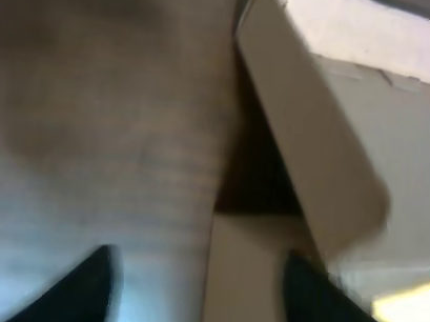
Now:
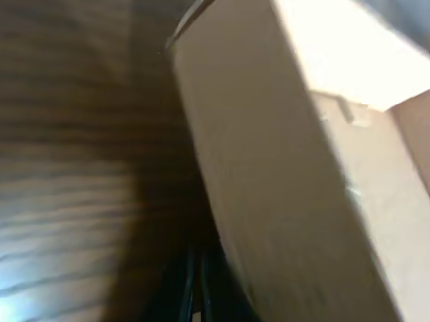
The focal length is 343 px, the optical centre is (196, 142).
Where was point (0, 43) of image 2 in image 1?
[175, 7]
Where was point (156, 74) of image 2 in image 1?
hidden
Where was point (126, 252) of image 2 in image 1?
[239, 151]
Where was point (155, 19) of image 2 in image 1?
out of view
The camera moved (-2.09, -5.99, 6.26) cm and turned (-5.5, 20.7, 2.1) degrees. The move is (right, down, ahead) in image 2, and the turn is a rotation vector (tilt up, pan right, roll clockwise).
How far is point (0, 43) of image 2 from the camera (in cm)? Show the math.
In image 1: (175, 7)
Lens distortion: small
With the camera's turn undone = (175, 7) rotated by (5.5, -20.7, -2.1) degrees = (31, -45)
Shift in y = -45 − 43 = -88 px
Pixels from centre = -45 − 142 = -187 px
Depth = (focal length × move down − pixels from centre × move ahead) ÷ shift = (343 × (-5.99) − (-187) × 6.26) ÷ (-88) = (-2054.57 − (-1170.62)) ÷ (-88) = -883.95 ÷ (-88) = 10.0 cm
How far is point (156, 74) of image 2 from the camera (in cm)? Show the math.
In image 1: hidden, so can't triangulate
Estimated depth ≈ 14.0 cm
